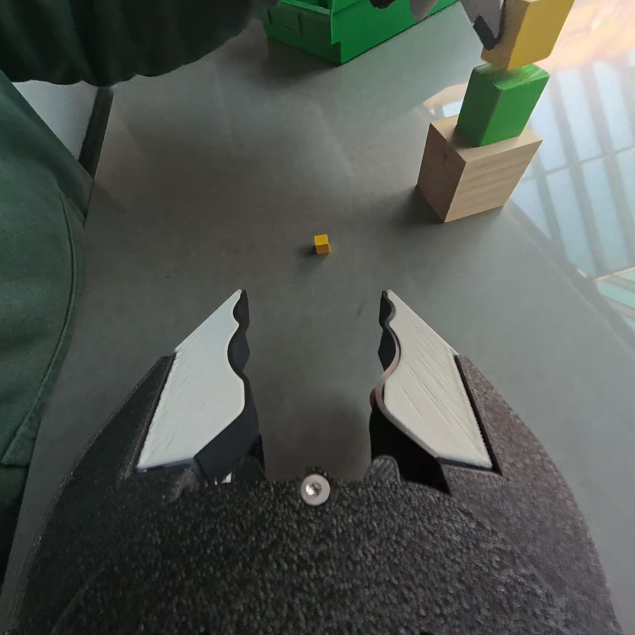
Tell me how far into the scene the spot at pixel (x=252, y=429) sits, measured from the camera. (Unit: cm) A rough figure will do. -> It's roughly 7 cm from the lens.
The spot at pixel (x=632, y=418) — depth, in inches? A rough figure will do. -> 5 in, roughly.
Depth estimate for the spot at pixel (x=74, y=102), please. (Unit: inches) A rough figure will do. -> 78 in.
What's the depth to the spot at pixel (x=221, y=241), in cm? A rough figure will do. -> The camera is 23 cm from the spot at pixel (x=221, y=241).
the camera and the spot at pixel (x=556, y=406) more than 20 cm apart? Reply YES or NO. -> NO
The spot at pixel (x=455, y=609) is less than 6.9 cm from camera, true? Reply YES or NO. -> YES
